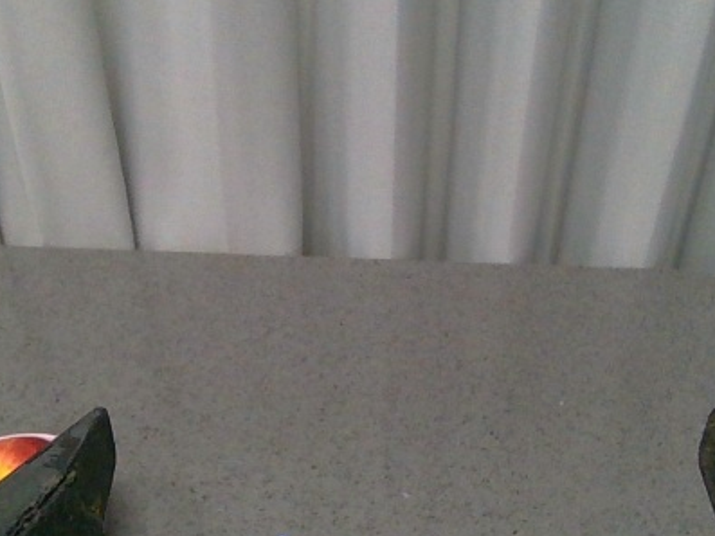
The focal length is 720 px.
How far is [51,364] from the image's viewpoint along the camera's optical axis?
57.7 centimetres

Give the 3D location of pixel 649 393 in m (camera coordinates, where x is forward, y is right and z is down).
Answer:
(0.555, 0.223, 0.096)

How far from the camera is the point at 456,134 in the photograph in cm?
70.8

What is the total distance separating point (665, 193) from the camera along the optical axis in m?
0.69

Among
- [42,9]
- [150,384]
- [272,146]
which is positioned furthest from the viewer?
[272,146]

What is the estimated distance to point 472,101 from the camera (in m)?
0.69

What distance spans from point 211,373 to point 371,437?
0.14 m

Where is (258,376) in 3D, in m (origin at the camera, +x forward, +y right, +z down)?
(0.564, -0.078, 0.086)

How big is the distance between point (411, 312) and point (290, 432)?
0.602 feet

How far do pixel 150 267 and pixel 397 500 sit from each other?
0.37m

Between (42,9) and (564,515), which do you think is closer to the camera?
(564,515)

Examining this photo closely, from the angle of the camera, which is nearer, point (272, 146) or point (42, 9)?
point (42, 9)

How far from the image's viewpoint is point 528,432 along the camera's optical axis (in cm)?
51.4

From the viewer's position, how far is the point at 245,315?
63.9 centimetres

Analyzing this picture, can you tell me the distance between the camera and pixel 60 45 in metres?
0.62

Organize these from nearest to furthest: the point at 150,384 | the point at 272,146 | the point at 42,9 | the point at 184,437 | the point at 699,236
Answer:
the point at 184,437, the point at 150,384, the point at 42,9, the point at 272,146, the point at 699,236

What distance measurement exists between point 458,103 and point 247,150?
20.7 centimetres

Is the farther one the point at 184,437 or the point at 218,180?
the point at 218,180

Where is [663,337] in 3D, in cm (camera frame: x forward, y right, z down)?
(62.1, 26.1, 5.9)

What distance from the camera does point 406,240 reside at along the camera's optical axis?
743mm

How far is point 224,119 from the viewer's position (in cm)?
66.3

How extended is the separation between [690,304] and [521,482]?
29.8 centimetres

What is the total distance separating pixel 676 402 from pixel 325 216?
0.37m
